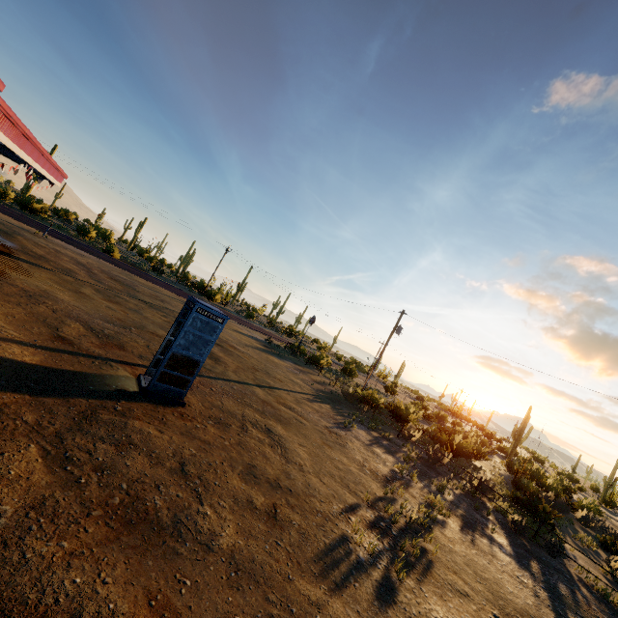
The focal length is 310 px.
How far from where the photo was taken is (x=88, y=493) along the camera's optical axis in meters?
4.27

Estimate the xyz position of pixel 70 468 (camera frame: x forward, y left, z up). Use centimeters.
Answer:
(453, 350, -234)

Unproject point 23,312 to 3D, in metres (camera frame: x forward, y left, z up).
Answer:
(8.95, 8.27, -0.10)

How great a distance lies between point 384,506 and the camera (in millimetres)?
8891

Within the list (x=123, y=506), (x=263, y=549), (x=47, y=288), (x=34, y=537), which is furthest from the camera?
(x=47, y=288)

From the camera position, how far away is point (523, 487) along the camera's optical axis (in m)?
21.6

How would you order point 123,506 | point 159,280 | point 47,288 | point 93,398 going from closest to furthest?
point 123,506
point 93,398
point 47,288
point 159,280

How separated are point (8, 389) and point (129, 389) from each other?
251 centimetres

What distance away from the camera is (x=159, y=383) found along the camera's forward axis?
7.97 meters

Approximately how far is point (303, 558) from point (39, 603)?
3722 mm

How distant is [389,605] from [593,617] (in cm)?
879

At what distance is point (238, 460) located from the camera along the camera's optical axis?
7.20m

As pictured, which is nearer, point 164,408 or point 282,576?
point 282,576

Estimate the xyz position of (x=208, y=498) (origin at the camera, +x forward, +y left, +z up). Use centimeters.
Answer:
(542, 177, -333)

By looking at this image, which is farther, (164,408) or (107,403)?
(164,408)

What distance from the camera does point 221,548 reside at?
14.9 feet

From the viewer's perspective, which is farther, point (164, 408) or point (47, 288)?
point (47, 288)

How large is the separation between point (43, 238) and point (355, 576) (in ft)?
91.8

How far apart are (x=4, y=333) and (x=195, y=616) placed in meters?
7.47

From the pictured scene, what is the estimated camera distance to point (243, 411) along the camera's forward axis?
10367 mm

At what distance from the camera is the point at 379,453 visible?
1409cm

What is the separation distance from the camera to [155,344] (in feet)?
41.2

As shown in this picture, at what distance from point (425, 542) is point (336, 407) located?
35.2 feet
